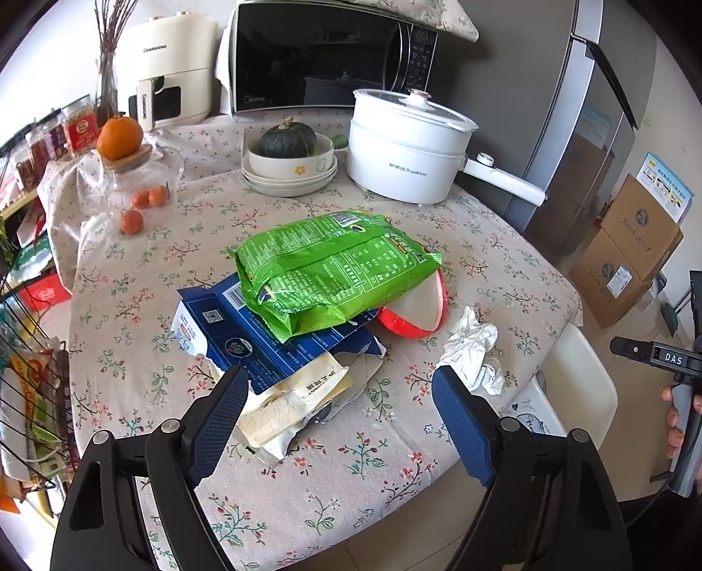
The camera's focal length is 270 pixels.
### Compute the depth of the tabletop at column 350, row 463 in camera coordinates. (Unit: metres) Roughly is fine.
0.19 m

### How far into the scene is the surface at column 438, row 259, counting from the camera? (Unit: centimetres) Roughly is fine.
26 cm

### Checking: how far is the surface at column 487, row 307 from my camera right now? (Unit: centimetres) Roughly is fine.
33 cm

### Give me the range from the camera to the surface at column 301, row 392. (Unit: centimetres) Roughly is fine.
19 cm

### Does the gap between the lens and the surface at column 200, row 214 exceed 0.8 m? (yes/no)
No

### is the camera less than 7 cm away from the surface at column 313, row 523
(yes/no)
No

